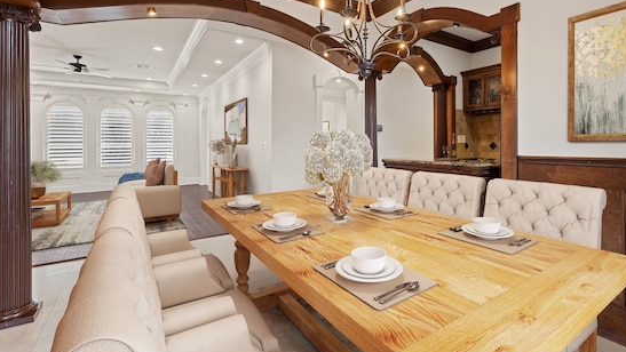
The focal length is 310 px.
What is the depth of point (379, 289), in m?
0.957
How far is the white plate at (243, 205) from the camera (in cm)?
203.9
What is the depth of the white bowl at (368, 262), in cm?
99.8
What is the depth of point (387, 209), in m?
1.901
